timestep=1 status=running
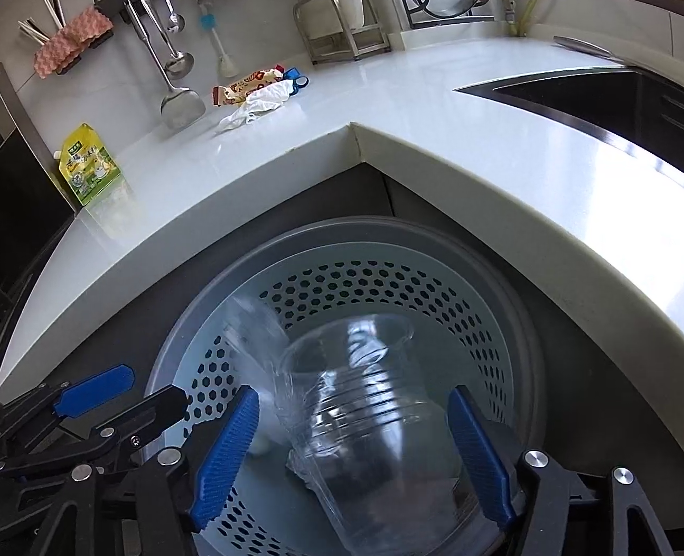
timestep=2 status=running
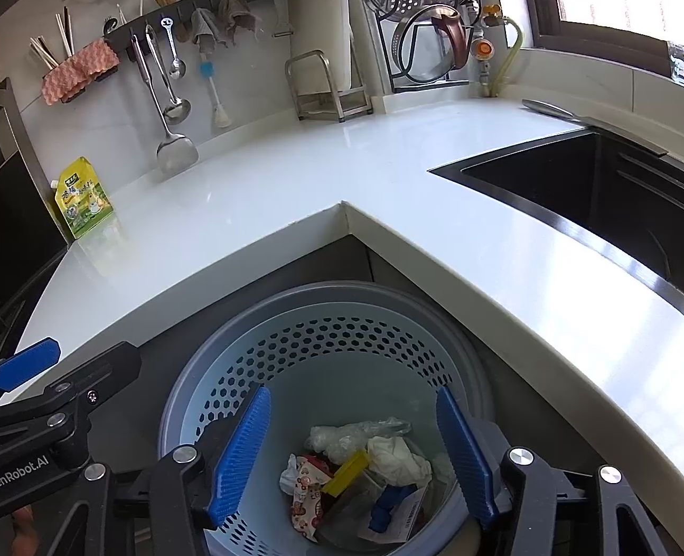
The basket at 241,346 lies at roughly 314 millimetres from the camera.
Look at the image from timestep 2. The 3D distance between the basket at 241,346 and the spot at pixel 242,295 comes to 54 millimetres.
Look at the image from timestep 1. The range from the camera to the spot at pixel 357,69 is 427 millimetres.
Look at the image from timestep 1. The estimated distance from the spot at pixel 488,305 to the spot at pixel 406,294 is 99 millimetres.
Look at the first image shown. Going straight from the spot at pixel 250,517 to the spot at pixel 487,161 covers 293 millimetres.
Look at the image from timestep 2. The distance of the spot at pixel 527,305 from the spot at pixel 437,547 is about 143 millimetres.
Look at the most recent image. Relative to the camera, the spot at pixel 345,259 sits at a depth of 337 millimetres.
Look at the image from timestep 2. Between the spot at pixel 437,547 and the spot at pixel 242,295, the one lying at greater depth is the spot at pixel 242,295.
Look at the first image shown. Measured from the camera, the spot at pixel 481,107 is 193 millimetres away.
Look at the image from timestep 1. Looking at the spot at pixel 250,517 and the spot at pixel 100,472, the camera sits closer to the spot at pixel 100,472.
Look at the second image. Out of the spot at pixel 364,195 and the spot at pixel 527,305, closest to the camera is the spot at pixel 527,305.
